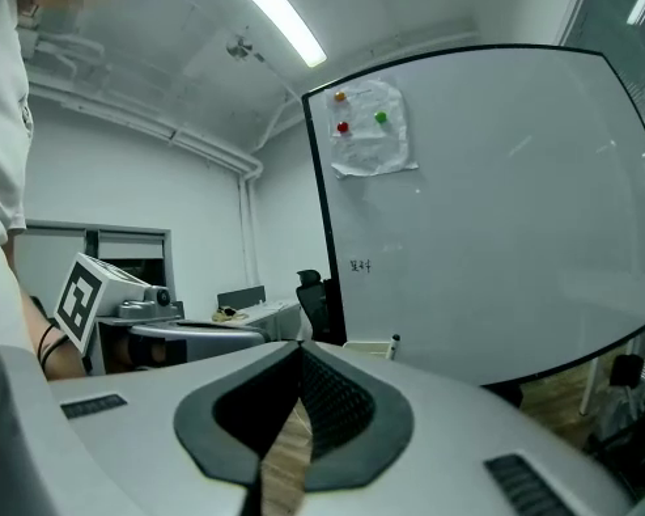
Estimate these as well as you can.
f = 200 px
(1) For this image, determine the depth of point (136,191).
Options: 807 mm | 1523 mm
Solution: 1523 mm
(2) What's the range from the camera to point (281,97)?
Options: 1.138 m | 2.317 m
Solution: 2.317 m
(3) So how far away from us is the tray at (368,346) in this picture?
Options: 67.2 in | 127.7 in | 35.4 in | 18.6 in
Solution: 18.6 in
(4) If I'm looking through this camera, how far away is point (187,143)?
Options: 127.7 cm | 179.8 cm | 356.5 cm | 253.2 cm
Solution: 179.8 cm
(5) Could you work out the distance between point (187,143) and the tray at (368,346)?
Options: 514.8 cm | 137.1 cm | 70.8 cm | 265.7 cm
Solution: 265.7 cm
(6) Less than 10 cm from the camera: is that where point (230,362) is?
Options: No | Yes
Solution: Yes
